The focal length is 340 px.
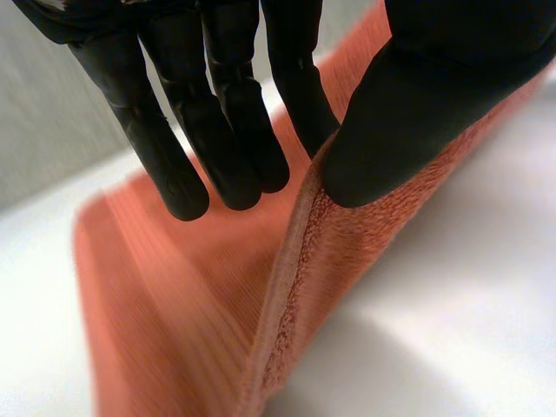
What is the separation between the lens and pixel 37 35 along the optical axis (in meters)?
0.52

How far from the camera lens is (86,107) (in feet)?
1.91

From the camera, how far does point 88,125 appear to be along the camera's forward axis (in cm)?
59.1

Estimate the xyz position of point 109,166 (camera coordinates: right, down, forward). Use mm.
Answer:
(-299, -80, 600)

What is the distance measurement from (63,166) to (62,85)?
0.13 meters

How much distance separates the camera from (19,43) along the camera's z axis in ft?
1.68

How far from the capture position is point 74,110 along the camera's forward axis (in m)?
0.57

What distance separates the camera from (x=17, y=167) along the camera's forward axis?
0.54 metres

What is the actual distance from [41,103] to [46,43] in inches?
3.71

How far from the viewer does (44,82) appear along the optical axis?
54.0cm

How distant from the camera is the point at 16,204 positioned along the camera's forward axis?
0.55 metres

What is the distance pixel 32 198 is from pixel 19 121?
0.12 m

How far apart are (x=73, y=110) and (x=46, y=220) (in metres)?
0.22

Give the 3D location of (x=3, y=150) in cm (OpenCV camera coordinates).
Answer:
(-42.8, -9.5, 52.6)

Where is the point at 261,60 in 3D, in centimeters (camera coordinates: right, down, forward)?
(-3.9, -34.7, 78.0)

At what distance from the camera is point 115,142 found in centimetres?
62.5

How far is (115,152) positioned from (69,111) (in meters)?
0.10
